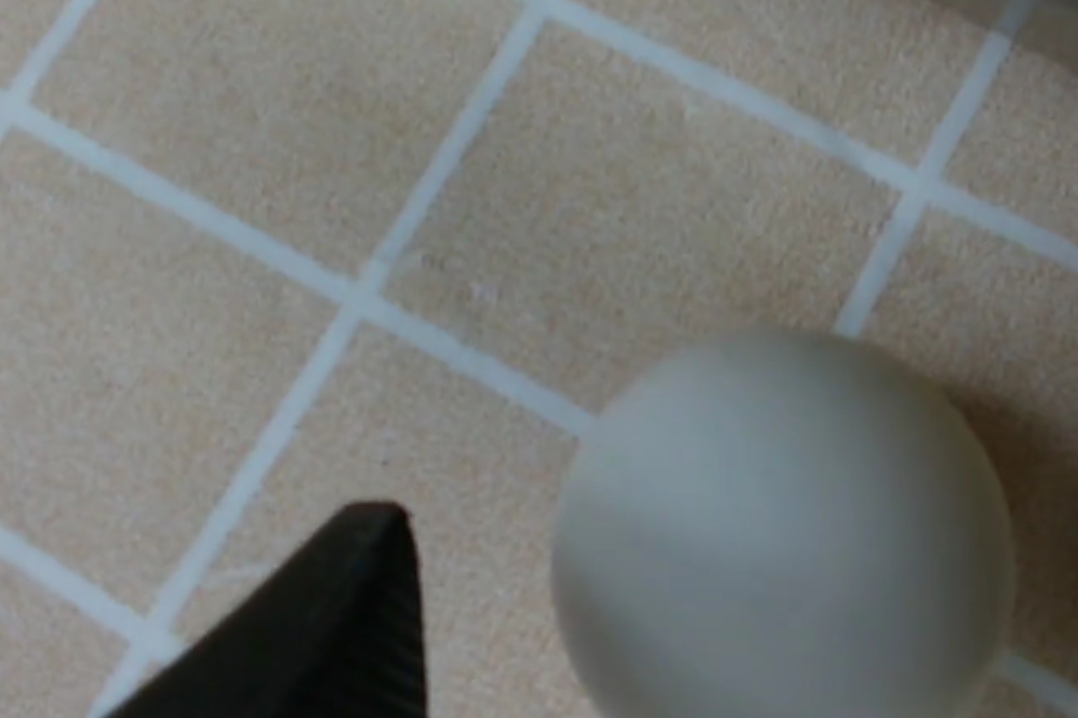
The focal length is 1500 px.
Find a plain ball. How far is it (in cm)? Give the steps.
Position in the image: (782, 548)
Edge pixels: (553, 558), (1012, 558)
Span in pixels = 1012 - 553 = 459 px
True span ≈ 3.8 cm
Depth = focal length * true span / span in pixels = 1500 * 3.8 / 459 = 12.4 cm
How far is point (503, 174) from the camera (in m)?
0.164
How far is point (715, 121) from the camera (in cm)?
16.4
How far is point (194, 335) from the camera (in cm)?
16.2
